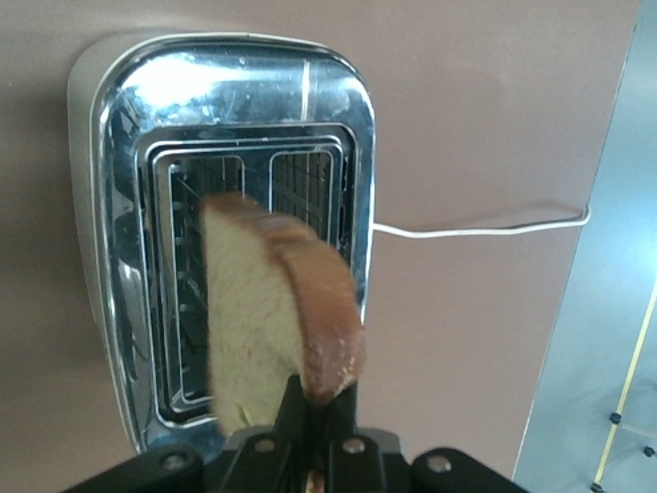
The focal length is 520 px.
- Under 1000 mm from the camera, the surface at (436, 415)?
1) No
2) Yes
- 2)
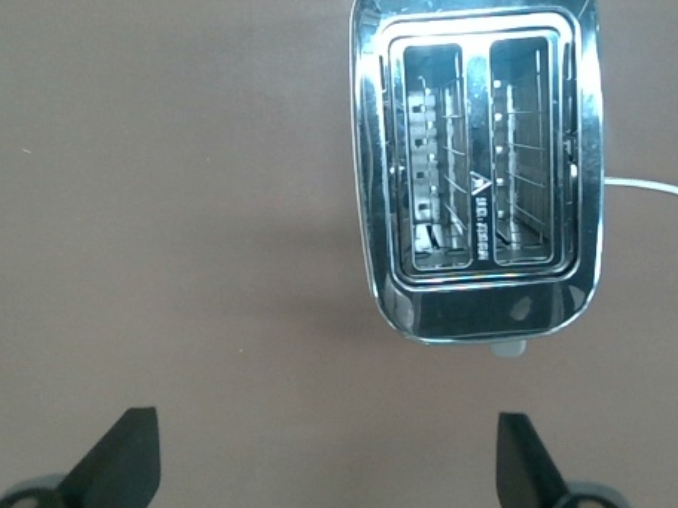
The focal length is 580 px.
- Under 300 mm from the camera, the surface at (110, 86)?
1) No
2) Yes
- 1)
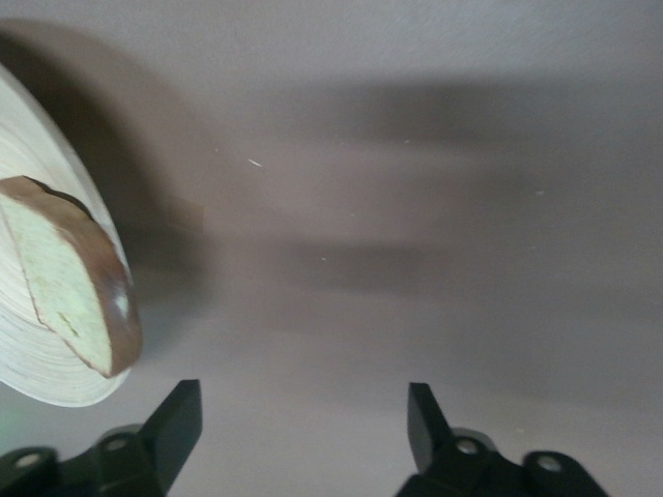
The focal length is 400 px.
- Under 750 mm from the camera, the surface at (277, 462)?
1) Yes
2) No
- 1)
